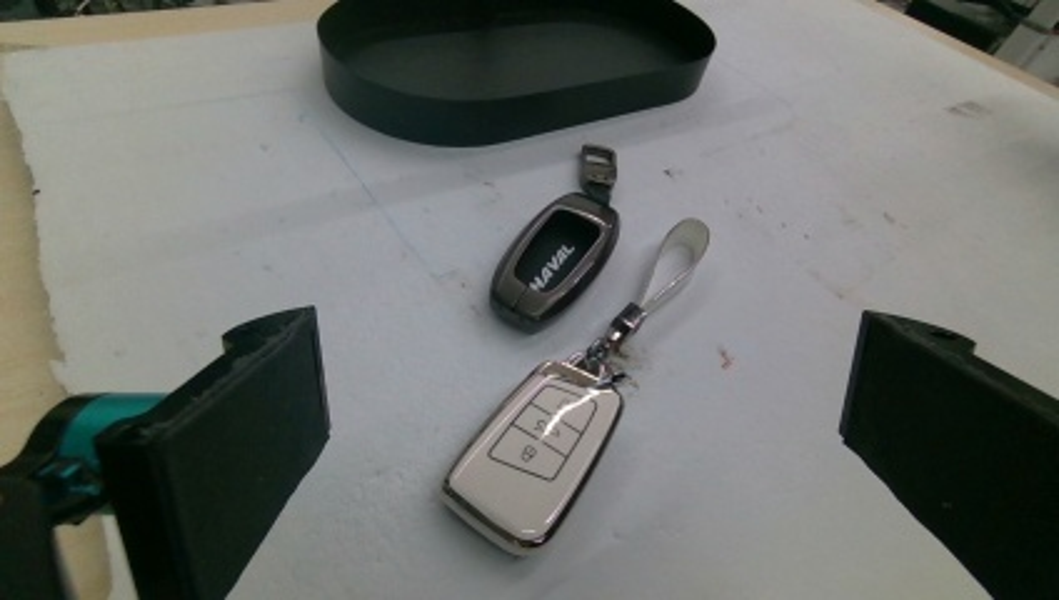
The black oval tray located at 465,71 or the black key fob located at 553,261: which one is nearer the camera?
The black key fob is the nearer one.

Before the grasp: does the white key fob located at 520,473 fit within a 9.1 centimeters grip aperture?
yes

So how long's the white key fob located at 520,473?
Around 6.7 centimeters, longest side.

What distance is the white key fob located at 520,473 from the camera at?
Its depth is about 17.5 centimeters.

